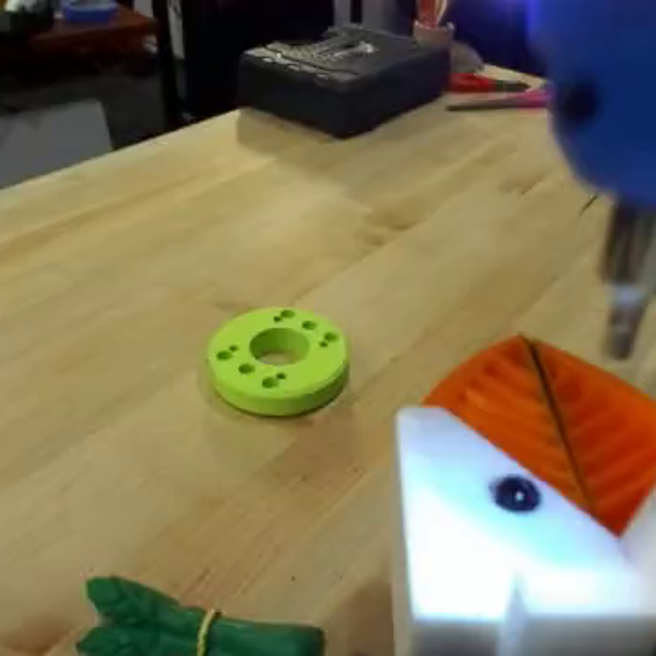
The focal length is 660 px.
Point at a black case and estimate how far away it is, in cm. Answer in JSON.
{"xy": [341, 82], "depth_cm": 71.4}
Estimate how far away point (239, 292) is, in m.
0.499
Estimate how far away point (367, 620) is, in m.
0.300
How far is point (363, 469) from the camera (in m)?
0.370
